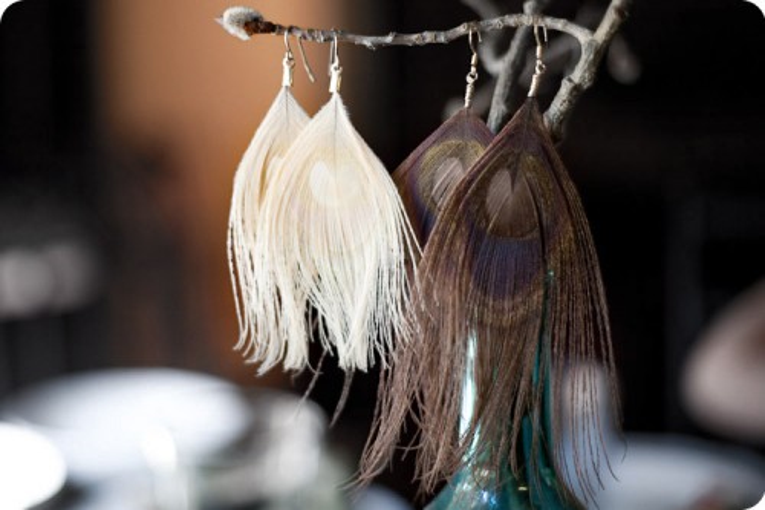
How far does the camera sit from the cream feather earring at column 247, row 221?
roughly 12.2 inches
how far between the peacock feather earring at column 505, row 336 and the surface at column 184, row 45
roughly 5.1 inches
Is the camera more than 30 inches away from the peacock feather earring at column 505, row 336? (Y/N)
N
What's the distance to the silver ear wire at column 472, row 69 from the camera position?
roughly 11.4 inches
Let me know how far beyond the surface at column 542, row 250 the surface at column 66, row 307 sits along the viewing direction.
roughly 3.1 inches
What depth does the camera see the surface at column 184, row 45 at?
roughly 13.4 inches
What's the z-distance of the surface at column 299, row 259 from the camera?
roughly 11.9 inches
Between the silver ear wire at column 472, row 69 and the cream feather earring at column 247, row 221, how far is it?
roughly 2.7 inches
